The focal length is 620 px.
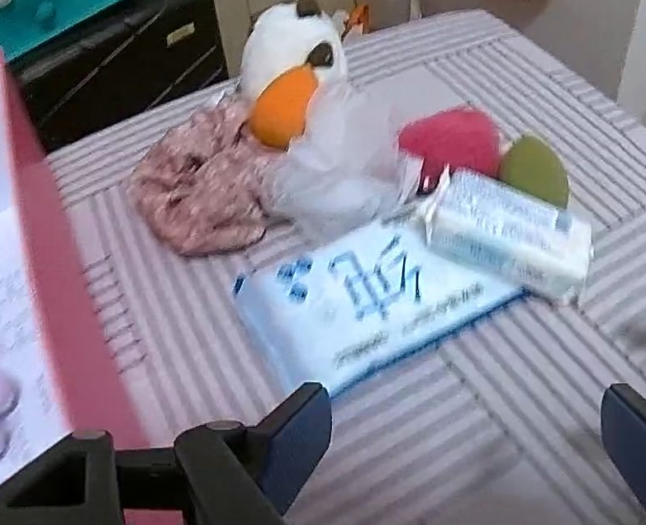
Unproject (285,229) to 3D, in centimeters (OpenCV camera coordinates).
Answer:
(-2.1, -1.9, 34.6)

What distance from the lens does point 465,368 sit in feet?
0.915

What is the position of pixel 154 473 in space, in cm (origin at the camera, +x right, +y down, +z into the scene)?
(-2.9, 3.4, 9.5)

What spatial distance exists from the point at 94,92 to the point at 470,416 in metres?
0.782

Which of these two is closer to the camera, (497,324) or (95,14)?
(497,324)

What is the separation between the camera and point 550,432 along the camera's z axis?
9.90 inches

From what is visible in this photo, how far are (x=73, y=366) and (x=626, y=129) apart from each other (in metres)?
0.365

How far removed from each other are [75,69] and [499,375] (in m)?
0.770

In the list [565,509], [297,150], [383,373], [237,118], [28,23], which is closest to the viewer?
[565,509]

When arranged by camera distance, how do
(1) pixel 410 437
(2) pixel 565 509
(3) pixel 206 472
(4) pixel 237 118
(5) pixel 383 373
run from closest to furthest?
(3) pixel 206 472
(2) pixel 565 509
(1) pixel 410 437
(5) pixel 383 373
(4) pixel 237 118

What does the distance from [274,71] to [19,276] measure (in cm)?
19.7

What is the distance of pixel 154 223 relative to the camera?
0.329 metres

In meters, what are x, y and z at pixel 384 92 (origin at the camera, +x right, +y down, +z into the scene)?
(0.041, -0.120, 0.421)

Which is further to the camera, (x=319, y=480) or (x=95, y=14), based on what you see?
(x=95, y=14)

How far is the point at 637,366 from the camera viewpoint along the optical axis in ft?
0.869

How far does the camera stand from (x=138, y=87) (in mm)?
891

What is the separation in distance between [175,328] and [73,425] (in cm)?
15.1

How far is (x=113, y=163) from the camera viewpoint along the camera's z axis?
0.402m

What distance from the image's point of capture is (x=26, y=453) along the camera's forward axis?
269 mm

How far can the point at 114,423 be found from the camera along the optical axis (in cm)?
22.0

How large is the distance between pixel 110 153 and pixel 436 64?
0.245 m

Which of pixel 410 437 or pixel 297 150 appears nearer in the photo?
pixel 410 437

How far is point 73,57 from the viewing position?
2.620 ft
